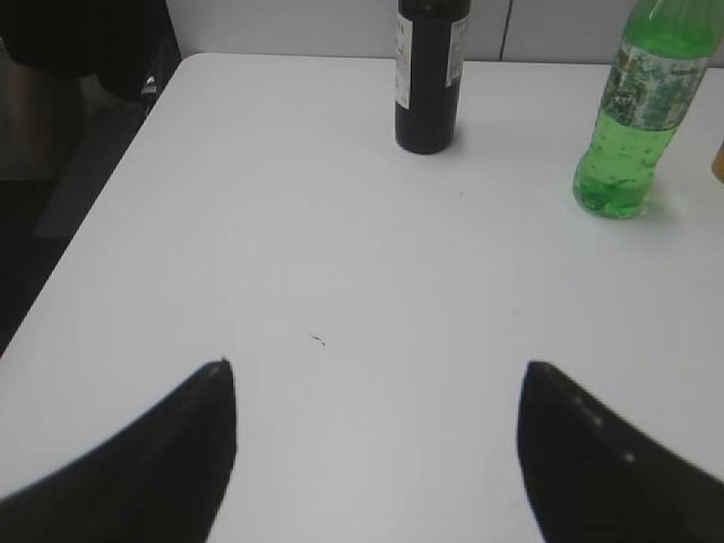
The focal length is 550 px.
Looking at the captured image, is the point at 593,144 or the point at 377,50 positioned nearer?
the point at 593,144

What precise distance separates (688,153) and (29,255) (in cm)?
61.0

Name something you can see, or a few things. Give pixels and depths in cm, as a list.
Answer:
- sprite (641, 113): 38.8 cm

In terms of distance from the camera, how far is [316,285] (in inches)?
16.38

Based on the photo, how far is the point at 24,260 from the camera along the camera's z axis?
0.472 metres

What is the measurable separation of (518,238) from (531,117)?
0.184 m

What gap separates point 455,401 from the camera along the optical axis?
0.355 metres

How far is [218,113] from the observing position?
22.17 inches

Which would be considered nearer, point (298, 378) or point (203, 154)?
point (298, 378)

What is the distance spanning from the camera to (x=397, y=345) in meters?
0.383

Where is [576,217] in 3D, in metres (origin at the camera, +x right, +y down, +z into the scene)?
(0.180, -0.033, 0.476)

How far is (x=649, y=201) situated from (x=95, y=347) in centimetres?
45.9

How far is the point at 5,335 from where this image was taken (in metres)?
0.392

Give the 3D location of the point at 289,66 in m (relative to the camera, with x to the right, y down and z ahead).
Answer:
(-0.087, -0.215, 0.632)

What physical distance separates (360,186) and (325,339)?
0.547 ft

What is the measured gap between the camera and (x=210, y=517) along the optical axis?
105mm

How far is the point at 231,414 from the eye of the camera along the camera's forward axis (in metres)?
0.115

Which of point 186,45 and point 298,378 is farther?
point 186,45
